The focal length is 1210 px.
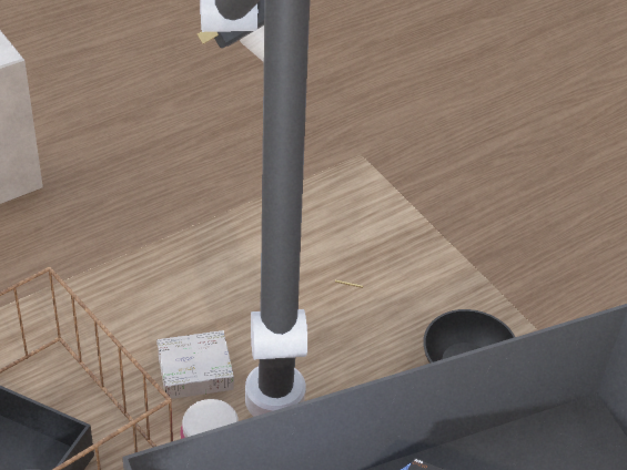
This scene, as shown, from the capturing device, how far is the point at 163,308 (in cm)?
156.4

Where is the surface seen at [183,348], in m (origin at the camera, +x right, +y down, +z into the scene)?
(-0.159, 0.139, 1.486)

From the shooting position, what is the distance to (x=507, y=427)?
1460 mm

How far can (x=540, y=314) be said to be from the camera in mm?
2760

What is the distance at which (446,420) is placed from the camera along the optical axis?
55.23 inches

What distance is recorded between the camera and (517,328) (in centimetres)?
157.4

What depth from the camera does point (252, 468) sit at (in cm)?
130.9

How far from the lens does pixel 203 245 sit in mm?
1646

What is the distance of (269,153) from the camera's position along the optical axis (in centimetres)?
121.6

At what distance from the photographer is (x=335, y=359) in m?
1.522
